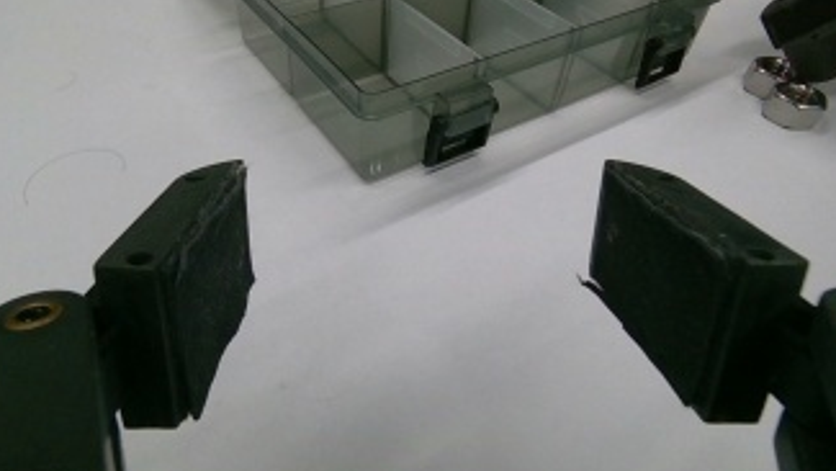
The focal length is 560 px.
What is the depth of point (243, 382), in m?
0.156
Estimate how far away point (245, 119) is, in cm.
24.1
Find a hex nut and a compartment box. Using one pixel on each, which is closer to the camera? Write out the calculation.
Hex nut: pixel (796, 104), depth ≈ 24.5 cm
Compartment box: pixel (438, 50), depth ≈ 22.2 cm
Depths: 22.2 < 24.5
Answer: compartment box
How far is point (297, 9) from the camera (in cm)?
29.0
